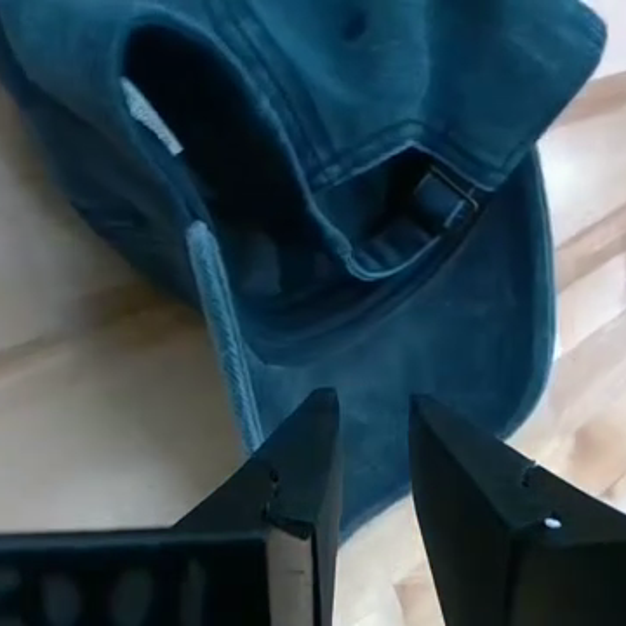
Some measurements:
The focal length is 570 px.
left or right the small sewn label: left
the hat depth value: 6 inches
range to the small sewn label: 4 inches
